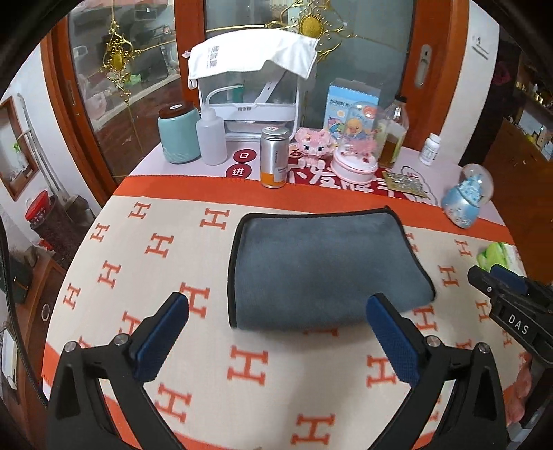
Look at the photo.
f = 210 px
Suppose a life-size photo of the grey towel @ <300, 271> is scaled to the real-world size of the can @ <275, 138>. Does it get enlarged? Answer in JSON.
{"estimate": "no"}
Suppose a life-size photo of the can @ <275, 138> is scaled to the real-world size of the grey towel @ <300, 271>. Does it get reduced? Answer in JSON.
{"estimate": "no"}
